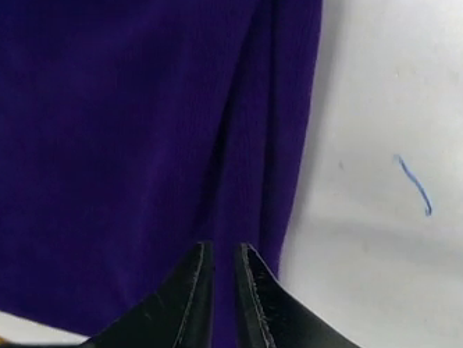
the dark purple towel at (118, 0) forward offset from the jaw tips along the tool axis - 3.3 inches.
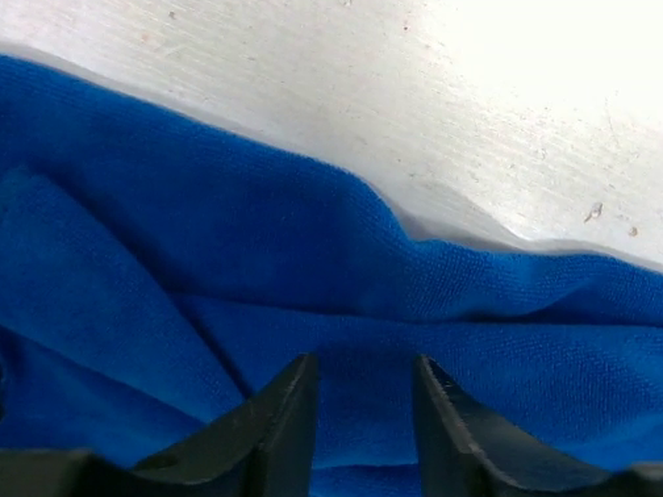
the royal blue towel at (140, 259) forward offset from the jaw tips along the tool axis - 1.4 inches.
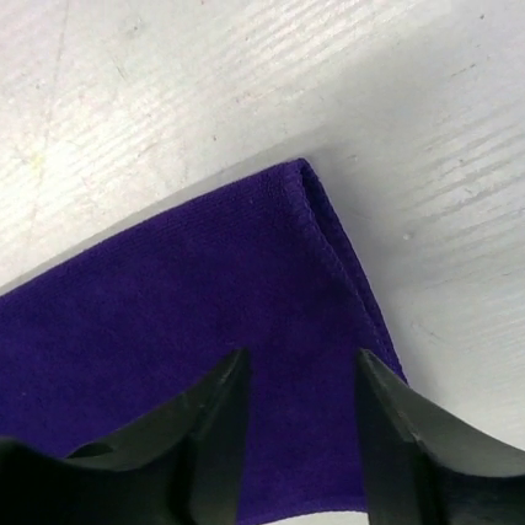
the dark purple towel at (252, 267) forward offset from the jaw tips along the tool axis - 1.4 inches.
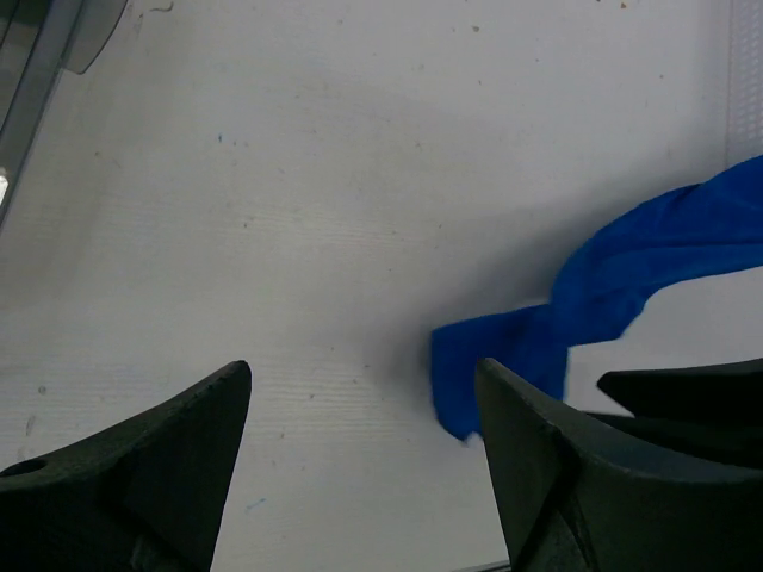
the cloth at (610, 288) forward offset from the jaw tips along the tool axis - 7.8 inches.
